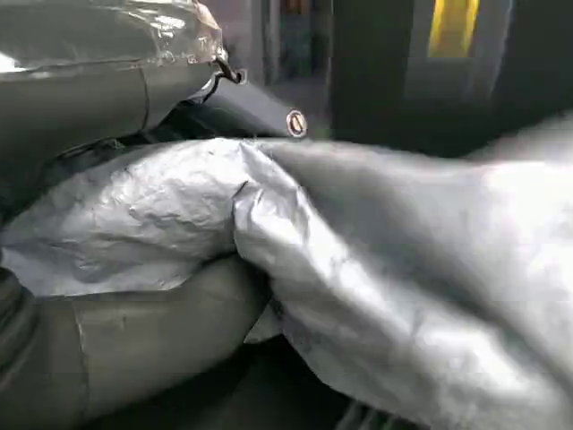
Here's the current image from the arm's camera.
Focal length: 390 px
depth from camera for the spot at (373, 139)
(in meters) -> Roughly 0.255 meters.
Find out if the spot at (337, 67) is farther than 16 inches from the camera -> No.
